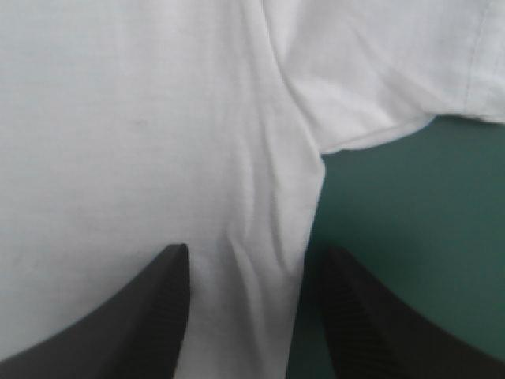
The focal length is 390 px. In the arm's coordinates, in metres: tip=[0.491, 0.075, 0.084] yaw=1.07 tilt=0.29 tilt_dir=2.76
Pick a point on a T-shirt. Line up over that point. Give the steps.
T-shirt: pixel (143, 118)
Going straight down, the gripper lands at: (255, 273)
Gap right in the image ≈ -0.036 m
Gap up in the image ≈ 0.047 m
Image right, in the arm's axes = (cos(yaw), sin(yaw)) = (cos(1.07), sin(1.07)) = (0.480, 0.877)
Image up, in the arm's axes = (-sin(yaw), cos(yaw)) = (-0.877, 0.480)
Move = gap right × image right + gap up × image up = -0.036 × (0.480, 0.877) + 0.047 × (-0.877, 0.480) = (-0.058, -0.009) m
New position = tip + move = (0.491, 0.075) + (-0.058, -0.009) = (0.433, 0.066) m
Distance to move = √((-0.058)² + (-0.009)²) = 0.059 m
Lined up already (within 0.02 m)? 0.059 ≥ 0.02, so no
